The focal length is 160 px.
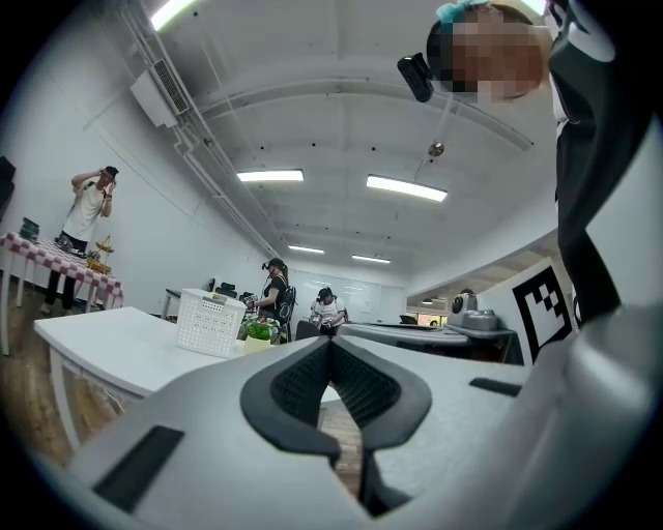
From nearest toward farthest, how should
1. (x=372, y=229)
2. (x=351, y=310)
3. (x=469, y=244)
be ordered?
(x=469, y=244)
(x=372, y=229)
(x=351, y=310)

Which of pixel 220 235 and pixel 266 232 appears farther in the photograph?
pixel 266 232

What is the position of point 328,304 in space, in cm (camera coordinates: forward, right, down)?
(261.7, -3.3, 74.4)

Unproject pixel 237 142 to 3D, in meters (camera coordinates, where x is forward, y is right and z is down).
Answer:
(2.423, -1.879, -2.416)

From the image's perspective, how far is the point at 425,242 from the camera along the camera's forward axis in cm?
477.9

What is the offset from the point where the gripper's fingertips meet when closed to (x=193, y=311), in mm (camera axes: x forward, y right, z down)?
(329, -500, 125)

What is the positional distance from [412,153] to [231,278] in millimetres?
5406

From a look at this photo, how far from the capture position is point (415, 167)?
243.2 cm

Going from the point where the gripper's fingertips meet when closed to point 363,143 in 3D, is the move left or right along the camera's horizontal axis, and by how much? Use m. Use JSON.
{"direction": "right", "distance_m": 0.541}

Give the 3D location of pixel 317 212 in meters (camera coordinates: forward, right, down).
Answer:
(4.520, -0.396, -1.458)

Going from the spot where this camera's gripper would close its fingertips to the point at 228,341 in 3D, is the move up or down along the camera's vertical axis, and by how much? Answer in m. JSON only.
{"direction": "down", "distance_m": 0.253}

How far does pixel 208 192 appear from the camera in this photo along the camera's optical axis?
2.882m

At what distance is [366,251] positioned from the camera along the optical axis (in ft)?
19.892

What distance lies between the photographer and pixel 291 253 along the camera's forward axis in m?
6.452

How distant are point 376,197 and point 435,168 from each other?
56.53 inches

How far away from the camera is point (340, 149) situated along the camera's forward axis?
2.464 m

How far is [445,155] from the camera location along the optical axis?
200.8 cm

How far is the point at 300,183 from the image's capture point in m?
3.474

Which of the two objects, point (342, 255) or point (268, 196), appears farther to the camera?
point (342, 255)

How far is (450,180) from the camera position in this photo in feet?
7.986

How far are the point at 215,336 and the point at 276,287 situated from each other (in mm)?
1287

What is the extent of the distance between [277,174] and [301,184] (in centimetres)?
141.2

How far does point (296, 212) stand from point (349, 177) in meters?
2.200

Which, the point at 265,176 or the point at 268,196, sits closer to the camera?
the point at 265,176

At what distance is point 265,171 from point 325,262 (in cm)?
437.3

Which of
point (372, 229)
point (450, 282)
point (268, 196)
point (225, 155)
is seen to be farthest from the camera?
point (372, 229)

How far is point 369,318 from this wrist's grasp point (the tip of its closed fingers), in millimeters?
5759
